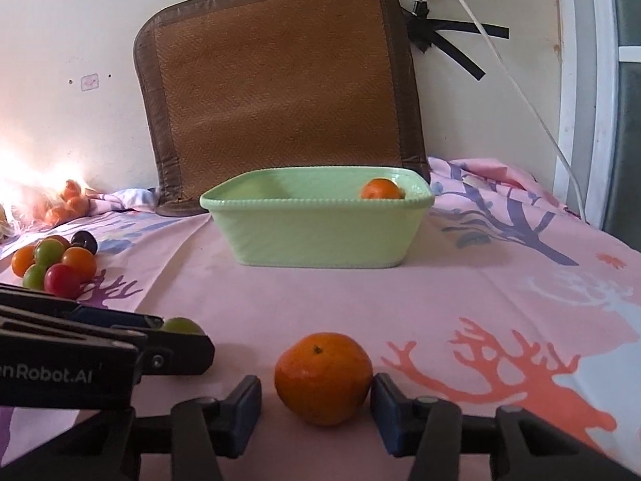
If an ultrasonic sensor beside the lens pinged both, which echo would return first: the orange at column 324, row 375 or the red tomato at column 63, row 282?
the orange
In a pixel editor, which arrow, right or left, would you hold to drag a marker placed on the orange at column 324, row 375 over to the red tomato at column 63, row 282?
left
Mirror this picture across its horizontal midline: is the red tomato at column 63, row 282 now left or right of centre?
left
